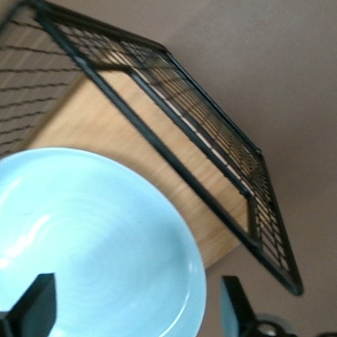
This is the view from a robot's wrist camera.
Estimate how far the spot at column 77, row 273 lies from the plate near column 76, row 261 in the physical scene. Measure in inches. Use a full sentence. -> distance from the plate near column 76, row 261 to the spot at column 77, row 273 is roughly 0.4 inches
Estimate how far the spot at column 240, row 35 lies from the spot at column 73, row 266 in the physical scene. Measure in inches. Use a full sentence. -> distance from the spot at column 73, row 266 to the spot at column 240, row 35 is roughly 10.3 inches
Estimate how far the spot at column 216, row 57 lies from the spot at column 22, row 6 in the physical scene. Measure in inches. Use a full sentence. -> distance from the spot at column 22, row 6 to the spot at column 216, row 57 is roughly 9.8 inches
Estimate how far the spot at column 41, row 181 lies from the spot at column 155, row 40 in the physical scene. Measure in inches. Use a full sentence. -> distance from the spot at column 155, row 40 to the spot at column 41, row 181 is roughly 8.0 inches
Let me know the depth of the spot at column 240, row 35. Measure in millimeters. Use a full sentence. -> Seen from the camera, the spot at column 240, row 35 lies at a depth of 346 millimeters.
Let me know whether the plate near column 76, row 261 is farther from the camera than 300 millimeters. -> no
